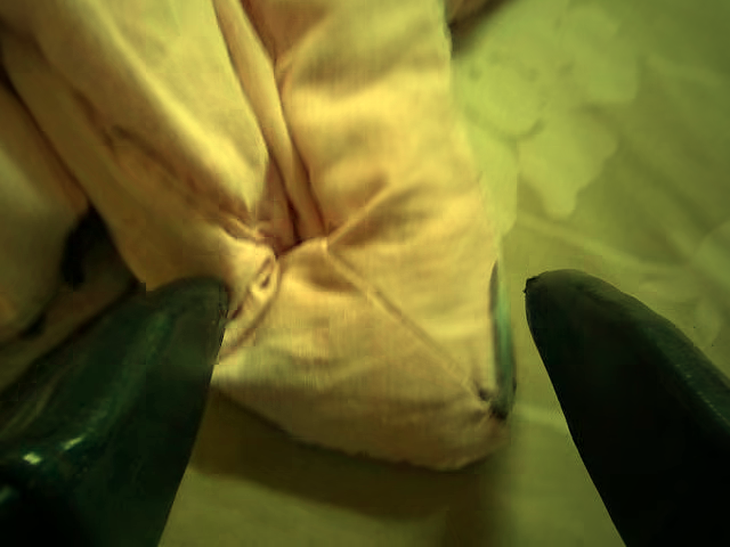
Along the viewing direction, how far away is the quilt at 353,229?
0.097 m
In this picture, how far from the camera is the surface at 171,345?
0.071 m
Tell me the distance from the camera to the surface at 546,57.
0.163 m
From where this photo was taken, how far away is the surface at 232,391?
0.098 m
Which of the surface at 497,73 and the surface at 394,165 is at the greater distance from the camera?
The surface at 497,73
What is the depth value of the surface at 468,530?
0.105 m
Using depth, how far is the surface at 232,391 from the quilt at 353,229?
0.043 m
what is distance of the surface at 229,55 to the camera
0.091 m
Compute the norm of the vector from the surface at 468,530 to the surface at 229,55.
0.117 m
